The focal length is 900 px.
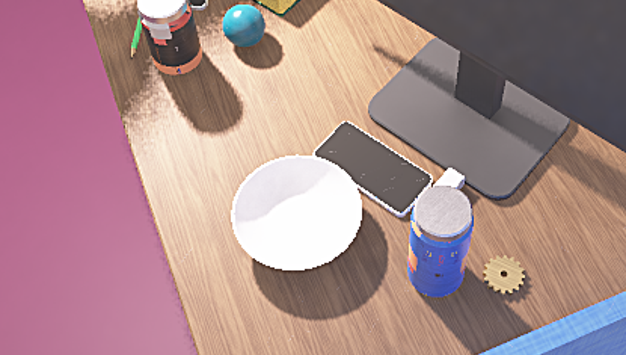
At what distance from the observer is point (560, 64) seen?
92.9 cm

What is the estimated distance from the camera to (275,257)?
103.8 cm

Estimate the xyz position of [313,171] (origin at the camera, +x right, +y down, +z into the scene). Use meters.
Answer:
(0.001, -0.007, 1.084)

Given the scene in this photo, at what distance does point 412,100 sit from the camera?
44.94 inches

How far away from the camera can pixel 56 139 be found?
214.5cm

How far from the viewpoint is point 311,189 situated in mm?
1087

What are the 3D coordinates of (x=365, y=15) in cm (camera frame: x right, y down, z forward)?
(7.3, -22.3, 123.1)

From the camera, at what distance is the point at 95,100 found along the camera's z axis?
219.7cm

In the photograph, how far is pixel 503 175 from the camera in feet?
3.53

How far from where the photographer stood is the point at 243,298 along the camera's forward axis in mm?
1028

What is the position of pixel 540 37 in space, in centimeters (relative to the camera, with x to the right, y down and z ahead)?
(23.8, -14.6, 92.0)

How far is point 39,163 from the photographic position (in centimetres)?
211.3
